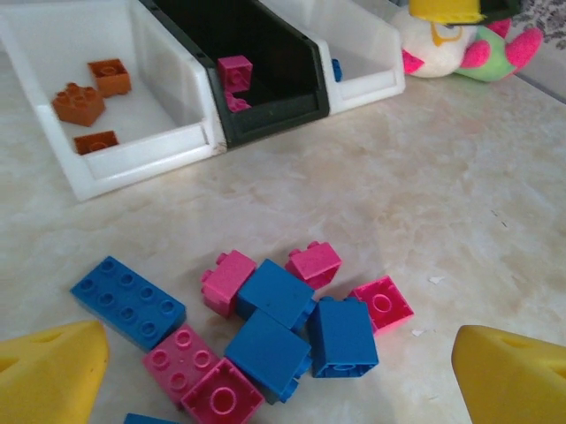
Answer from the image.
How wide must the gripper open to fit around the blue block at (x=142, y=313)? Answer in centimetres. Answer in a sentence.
The real width of the blue block at (x=142, y=313) is roughly 3.3 cm.
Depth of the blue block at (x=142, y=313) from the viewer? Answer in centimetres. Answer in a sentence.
The blue block at (x=142, y=313) is at a depth of 20.6 cm.
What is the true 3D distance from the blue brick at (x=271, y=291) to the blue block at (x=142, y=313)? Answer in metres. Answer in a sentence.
From the blue brick at (x=271, y=291) to the blue block at (x=142, y=313) it is 0.078 m.
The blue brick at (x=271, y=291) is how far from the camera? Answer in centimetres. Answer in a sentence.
The camera sees the blue brick at (x=271, y=291) at a depth of 21.5 cm.
